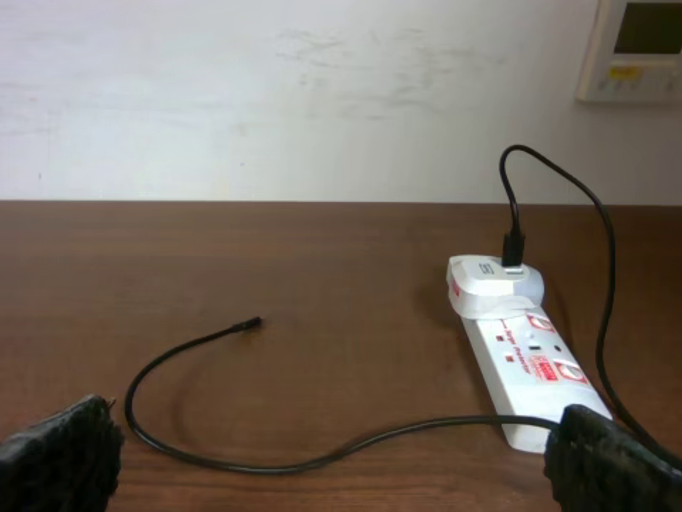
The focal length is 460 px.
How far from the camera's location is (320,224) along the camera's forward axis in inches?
22.52

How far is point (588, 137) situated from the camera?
60.0 cm

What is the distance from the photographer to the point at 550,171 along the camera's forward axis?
2.054ft

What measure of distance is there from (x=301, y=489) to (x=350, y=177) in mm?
427

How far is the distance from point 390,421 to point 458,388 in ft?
0.201

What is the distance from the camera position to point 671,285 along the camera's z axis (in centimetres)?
47.1

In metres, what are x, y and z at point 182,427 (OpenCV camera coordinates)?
(-0.103, 0.112, 0.300)

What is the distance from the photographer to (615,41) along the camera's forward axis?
53.3 cm

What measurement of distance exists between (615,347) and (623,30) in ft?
1.243

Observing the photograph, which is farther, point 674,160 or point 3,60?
point 674,160

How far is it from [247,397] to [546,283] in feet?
1.036

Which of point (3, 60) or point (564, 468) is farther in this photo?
point (3, 60)

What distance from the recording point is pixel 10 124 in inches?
22.23

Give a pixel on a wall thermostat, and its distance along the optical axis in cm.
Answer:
(669, 49), 54.2 cm

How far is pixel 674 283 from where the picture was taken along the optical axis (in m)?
0.474

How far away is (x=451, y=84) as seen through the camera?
1.836ft

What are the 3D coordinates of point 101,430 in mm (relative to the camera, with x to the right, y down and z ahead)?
(-47, 34, 89)

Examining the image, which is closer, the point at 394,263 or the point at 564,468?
the point at 564,468
